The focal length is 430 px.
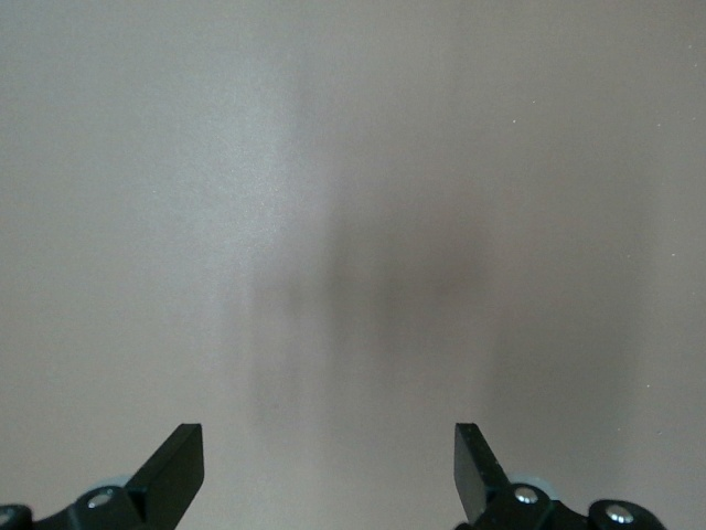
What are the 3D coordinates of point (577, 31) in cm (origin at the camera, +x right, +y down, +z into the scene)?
(14.9, -16.0, 28.5)

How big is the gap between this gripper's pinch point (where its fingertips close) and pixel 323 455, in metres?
0.160

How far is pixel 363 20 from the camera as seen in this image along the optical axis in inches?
10.73

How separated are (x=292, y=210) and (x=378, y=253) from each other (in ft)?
0.212

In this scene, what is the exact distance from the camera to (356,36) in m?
0.273

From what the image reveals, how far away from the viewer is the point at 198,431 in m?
0.148

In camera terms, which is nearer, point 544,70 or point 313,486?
point 544,70

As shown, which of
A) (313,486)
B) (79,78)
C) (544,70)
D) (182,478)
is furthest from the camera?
(313,486)

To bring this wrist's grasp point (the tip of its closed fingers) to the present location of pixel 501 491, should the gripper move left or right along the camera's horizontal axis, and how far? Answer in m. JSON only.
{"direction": "right", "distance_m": 0.047}

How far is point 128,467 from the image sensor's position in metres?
0.295

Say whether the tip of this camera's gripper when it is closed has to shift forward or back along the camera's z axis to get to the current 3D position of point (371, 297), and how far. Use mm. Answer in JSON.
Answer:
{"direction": "forward", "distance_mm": 131}

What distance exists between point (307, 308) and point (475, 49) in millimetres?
206

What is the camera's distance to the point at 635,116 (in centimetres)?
29.6

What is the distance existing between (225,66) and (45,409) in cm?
25.6

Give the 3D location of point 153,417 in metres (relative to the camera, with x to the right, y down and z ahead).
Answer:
(-0.139, 0.102, 0.292)

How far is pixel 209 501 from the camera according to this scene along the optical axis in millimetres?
303

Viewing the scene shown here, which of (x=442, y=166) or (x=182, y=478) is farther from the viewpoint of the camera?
(x=442, y=166)

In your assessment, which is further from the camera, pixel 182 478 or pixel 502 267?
pixel 502 267

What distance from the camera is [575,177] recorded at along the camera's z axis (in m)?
0.297

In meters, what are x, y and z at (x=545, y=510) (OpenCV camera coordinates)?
(0.044, 0.056, 0.098)

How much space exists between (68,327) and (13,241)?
6.4 centimetres

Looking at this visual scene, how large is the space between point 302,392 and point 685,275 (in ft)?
0.963

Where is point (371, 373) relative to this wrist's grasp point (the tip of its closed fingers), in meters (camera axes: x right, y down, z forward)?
(0.021, 0.011, 0.138)

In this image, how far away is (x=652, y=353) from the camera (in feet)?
1.049

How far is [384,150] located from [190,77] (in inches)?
5.17

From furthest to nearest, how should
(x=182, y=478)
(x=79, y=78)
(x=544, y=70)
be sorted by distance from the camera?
(x=544, y=70) > (x=79, y=78) > (x=182, y=478)

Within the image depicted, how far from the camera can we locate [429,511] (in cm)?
31.9
